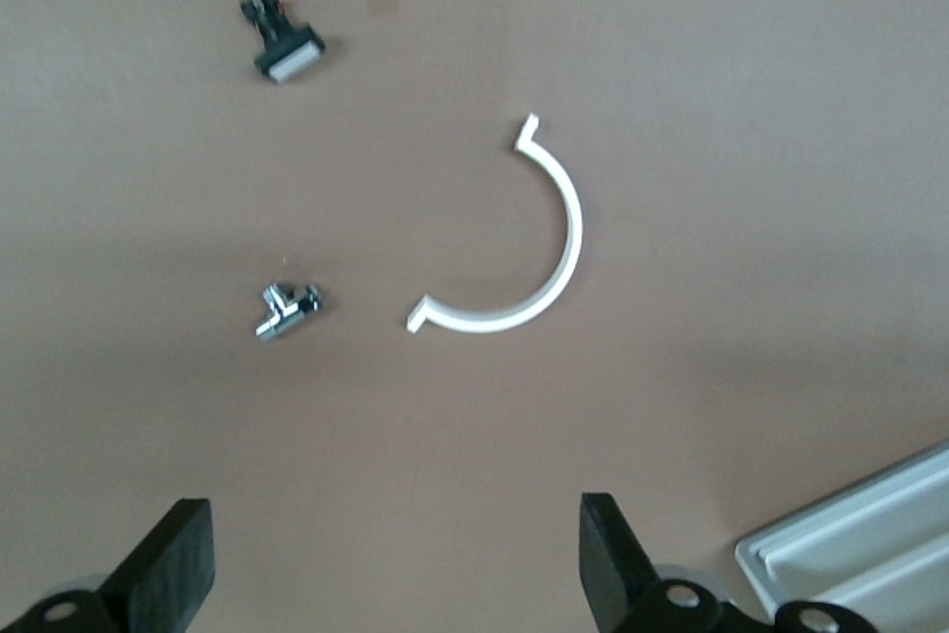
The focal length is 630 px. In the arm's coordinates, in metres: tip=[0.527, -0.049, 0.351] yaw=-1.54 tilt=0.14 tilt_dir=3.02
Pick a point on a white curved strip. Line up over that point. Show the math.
White curved strip: pixel (477, 322)
Where the gripper would land: (435, 252)
Gap right in the image ≈ 0.034 m
Gap up in the image ≈ -0.057 m
Image right, in the arm's axes = (cos(yaw), sin(yaw)) = (cos(-1.54), sin(-1.54)) = (0.031, -1.000)
Image up, in the arm's axes = (-sin(yaw), cos(yaw)) = (1.000, 0.031)
Move = gap right * image right + gap up * image up = 0.034 * (0.031, -1.000) + (-0.057) * (1.000, 0.031) = (-0.056, -0.036) m
Target = tip + move = (0.527, -0.049) + (-0.056, -0.036) = (0.471, -0.085) m
Length of the move = sqrt((-0.056)^2 + (-0.036)^2) = 0.067 m
Lined up before the move (within 0.02 m)? 0.067 >= 0.02, so no
